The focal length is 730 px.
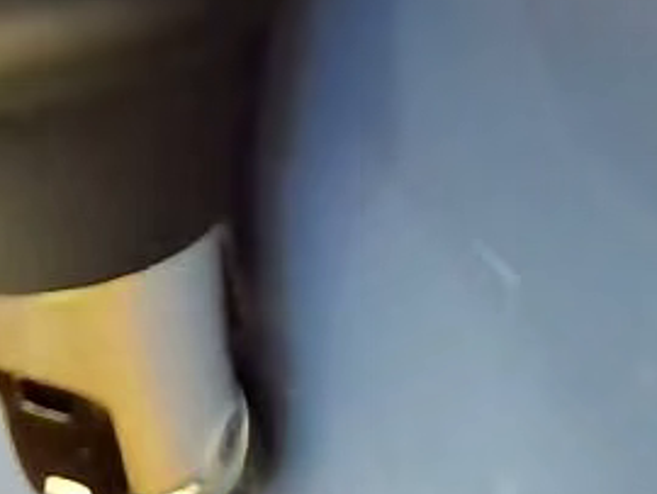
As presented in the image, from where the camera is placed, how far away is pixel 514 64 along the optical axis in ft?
0.23

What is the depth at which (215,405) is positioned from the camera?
0.293 ft

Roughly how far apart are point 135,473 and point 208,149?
0.140 feet

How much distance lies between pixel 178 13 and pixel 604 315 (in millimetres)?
54

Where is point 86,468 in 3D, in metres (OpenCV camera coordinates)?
(-0.027, 0.025, 0.087)

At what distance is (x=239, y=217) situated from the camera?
0.09 meters

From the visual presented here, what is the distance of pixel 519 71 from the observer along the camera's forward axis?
0.07 metres

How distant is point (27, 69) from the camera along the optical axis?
0.06 metres

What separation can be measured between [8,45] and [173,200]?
0.02 metres

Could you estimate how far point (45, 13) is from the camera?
0.192 ft

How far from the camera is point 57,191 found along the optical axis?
0.211 feet

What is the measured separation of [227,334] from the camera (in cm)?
9.1

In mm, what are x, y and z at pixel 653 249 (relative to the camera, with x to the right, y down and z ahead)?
(33, 0, 74)

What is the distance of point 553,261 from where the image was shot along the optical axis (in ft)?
0.27

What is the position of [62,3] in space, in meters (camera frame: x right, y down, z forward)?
(-0.022, -0.020, 0.058)
